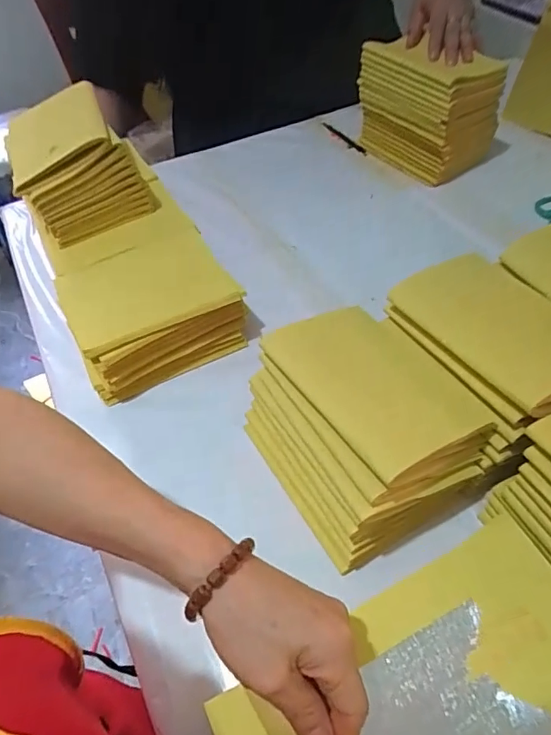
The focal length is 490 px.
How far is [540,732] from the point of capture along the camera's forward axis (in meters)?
0.275

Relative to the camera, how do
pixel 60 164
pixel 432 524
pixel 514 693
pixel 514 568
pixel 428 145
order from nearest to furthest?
pixel 514 693 < pixel 514 568 < pixel 432 524 < pixel 60 164 < pixel 428 145

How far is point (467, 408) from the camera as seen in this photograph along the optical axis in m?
0.375

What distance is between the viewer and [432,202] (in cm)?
70.2

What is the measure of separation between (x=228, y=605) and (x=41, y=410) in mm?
165

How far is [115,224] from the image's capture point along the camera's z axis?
58.3 cm

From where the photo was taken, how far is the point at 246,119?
1343 mm

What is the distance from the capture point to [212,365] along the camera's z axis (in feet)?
1.763

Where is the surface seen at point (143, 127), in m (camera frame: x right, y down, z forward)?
(-0.353, -0.639, 1.319)

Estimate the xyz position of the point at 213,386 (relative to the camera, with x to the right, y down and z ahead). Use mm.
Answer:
(-66, 20, 524)

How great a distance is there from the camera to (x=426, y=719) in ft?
0.931

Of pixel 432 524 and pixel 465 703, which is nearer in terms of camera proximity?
pixel 465 703

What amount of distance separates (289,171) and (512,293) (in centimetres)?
40.2

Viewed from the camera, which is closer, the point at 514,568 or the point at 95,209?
the point at 514,568

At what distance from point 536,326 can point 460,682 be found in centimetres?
27.1

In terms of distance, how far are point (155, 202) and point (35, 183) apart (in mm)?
132

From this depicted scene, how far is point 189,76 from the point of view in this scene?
44.01 inches

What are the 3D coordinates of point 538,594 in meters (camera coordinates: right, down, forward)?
(0.166, 0.144, 0.314)

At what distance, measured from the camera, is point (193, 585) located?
0.252 metres

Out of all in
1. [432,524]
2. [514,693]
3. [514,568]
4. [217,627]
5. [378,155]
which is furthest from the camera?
[378,155]

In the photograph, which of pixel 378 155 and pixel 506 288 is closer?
pixel 506 288

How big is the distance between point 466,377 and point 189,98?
1.126m

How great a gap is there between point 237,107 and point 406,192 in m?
0.747
